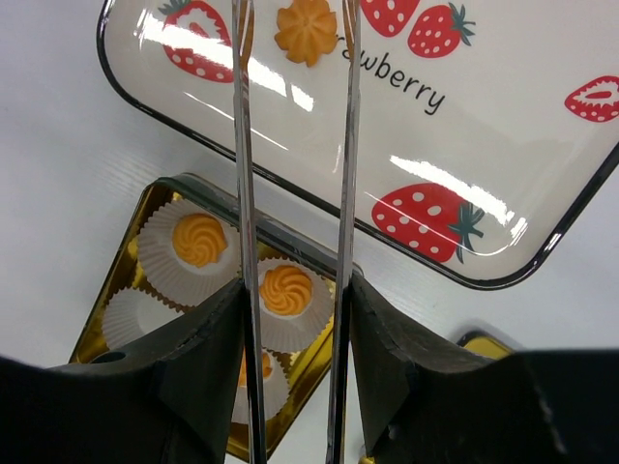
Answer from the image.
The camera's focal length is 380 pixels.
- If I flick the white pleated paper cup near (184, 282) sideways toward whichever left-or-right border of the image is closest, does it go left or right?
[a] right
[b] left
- [b] left
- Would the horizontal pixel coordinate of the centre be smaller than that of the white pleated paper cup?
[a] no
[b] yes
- [a] no
